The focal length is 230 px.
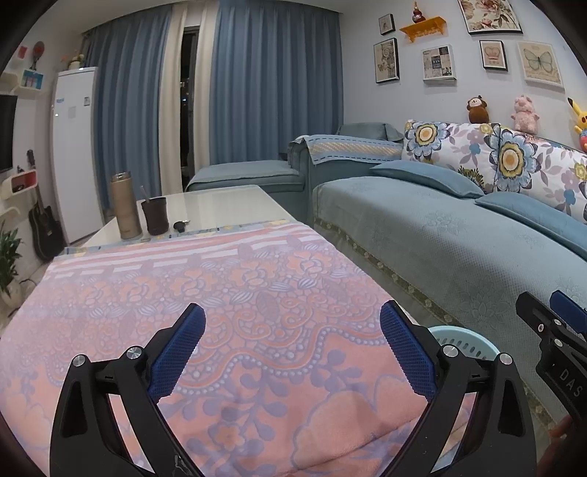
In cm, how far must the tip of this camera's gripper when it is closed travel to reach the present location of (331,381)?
11.3

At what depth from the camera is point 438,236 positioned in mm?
518

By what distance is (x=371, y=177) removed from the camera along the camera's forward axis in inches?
43.52

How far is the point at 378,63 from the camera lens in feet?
5.01

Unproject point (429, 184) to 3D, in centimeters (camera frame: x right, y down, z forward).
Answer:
(61.8, -26.4, 87.4)

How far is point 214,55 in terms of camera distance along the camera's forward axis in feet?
5.42

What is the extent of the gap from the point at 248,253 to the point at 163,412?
31.9cm

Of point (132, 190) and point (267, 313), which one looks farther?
point (132, 190)

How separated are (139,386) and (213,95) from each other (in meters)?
2.50

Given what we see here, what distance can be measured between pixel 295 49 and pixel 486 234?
2606 mm

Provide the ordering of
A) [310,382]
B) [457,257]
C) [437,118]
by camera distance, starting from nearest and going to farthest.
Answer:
[310,382] < [457,257] < [437,118]

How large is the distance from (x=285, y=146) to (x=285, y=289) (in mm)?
2243

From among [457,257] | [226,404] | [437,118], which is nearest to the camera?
[226,404]

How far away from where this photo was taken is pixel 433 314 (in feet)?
1.78

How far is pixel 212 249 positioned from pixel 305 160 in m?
0.99

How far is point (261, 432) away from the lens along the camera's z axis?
13.4 centimetres

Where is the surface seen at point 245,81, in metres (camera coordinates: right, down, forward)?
(-0.501, -1.675, 1.874)

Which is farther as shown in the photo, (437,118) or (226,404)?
(437,118)

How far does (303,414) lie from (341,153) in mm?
1244

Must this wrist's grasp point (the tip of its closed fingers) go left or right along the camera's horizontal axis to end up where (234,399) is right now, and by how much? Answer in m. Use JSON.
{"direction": "left", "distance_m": 0.053}

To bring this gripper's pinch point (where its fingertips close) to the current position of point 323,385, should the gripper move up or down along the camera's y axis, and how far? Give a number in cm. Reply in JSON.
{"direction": "down", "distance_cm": 9.7}

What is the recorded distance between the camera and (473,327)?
405 mm

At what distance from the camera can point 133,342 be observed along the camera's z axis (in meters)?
0.21

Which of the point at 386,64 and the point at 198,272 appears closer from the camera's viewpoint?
the point at 198,272

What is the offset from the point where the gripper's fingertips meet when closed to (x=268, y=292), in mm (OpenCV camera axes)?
(-36, 36, 184)

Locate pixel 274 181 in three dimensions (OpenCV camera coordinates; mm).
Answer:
(-120, -371, 1327)

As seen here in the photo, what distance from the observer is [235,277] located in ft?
1.15
